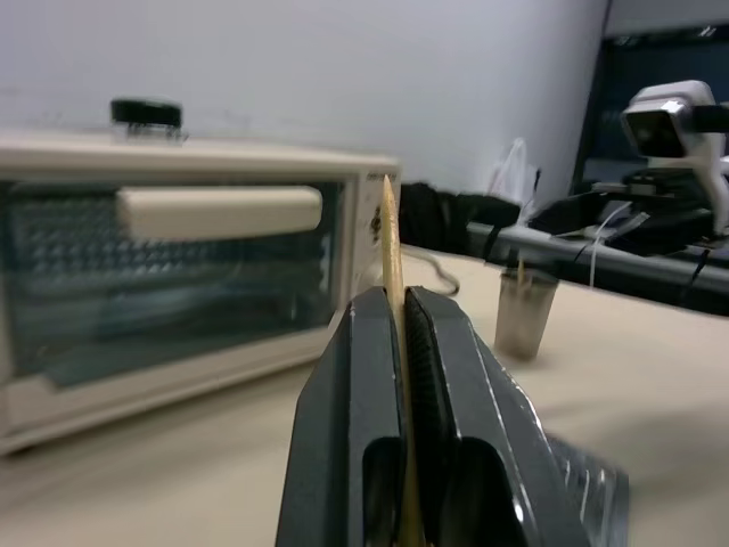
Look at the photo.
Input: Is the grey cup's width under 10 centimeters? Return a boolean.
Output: true
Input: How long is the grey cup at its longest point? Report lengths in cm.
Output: 10 centimeters
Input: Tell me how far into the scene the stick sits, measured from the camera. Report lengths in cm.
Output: 11 centimeters
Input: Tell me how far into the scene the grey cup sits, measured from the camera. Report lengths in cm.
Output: 47 centimeters
